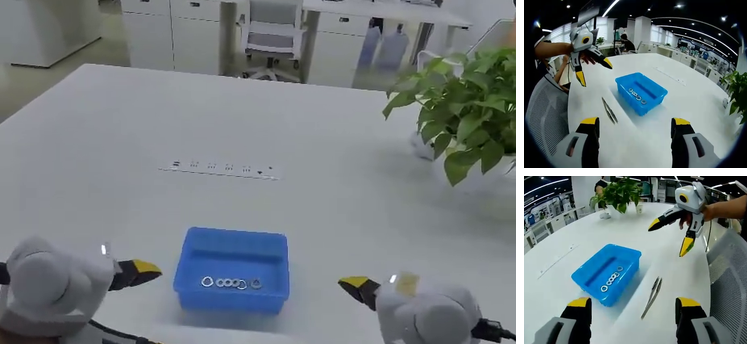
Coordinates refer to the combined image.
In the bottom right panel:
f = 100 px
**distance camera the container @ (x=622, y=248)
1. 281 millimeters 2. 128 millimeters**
1.

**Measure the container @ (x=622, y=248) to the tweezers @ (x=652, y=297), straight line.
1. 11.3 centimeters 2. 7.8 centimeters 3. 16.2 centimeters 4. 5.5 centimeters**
3.

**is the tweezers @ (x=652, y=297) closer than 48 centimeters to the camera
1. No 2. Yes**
2.

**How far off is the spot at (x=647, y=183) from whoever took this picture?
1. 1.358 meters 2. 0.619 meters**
1.

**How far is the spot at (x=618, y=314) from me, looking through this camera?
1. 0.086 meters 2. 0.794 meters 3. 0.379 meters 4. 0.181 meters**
4.

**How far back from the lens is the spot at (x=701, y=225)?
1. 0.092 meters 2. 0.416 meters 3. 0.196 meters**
3.

